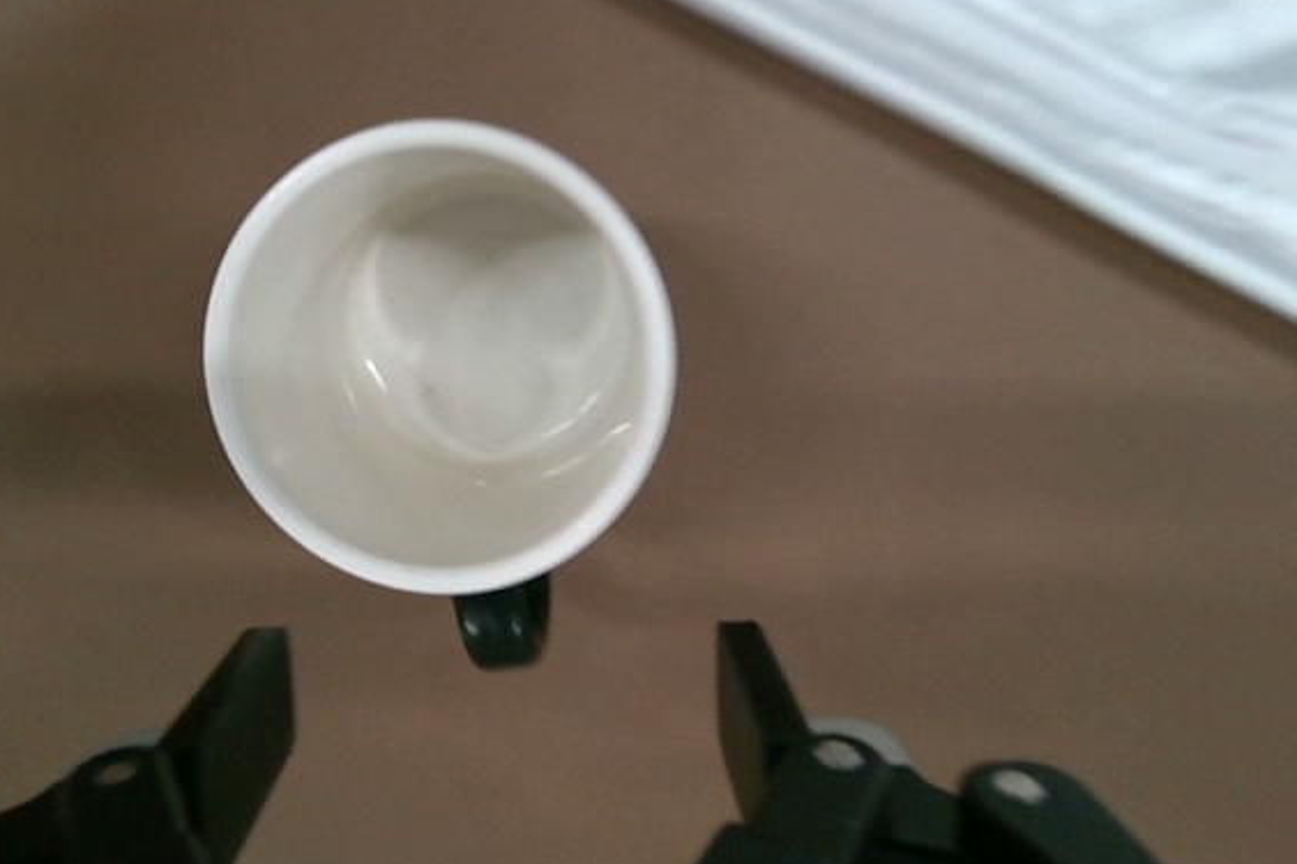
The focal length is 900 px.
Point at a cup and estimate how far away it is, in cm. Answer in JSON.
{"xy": [438, 351], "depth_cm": 25.0}
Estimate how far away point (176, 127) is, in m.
0.260
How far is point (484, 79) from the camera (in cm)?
25.2
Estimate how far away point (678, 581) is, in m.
0.260
